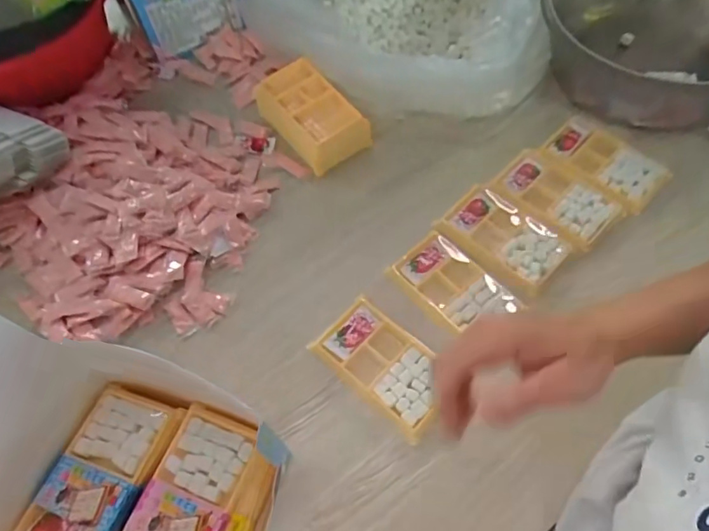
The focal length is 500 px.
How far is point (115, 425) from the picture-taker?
42.0cm

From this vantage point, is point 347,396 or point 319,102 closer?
point 347,396

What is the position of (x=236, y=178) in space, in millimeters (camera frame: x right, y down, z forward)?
(-142, -105, 610)

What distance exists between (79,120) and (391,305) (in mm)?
464

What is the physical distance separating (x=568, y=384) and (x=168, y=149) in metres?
0.534

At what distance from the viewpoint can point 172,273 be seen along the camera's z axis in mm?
541

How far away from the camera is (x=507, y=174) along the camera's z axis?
59.6 cm

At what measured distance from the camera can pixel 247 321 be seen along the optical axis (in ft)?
1.744

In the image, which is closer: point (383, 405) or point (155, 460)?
point (155, 460)

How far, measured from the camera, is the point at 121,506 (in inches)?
14.94

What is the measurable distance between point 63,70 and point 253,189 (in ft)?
1.614

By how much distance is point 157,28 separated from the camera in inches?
27.73

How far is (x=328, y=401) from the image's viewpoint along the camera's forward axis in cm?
47.9

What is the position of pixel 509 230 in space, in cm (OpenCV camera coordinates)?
(16.9, -3.8, 55.3)

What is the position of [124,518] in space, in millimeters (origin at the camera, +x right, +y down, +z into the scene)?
(-173, 190, 379)

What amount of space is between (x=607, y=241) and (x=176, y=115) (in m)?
0.565

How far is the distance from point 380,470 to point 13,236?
0.502 m

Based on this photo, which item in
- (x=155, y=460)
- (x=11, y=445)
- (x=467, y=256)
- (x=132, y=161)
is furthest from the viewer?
(x=132, y=161)

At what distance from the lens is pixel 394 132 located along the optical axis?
2.100 ft

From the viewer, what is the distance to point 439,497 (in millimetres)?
432

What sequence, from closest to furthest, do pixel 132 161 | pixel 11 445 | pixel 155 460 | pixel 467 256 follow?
pixel 11 445, pixel 155 460, pixel 467 256, pixel 132 161

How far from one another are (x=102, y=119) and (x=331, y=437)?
49.1cm

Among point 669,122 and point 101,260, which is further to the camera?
point 669,122
